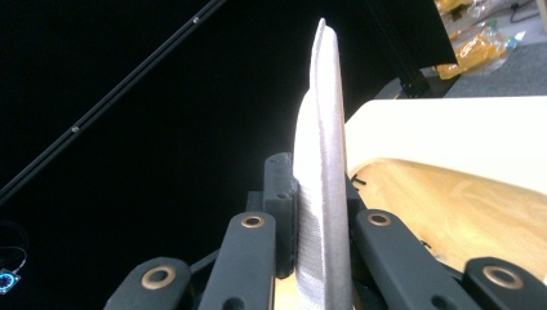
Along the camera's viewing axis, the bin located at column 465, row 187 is 18 centimetres out.
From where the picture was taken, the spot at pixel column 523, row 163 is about 30 centimetres away.
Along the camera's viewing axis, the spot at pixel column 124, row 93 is 106 centimetres out.
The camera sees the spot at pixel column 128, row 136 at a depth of 109 centimetres.
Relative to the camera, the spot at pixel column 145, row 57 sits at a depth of 107 centimetres.
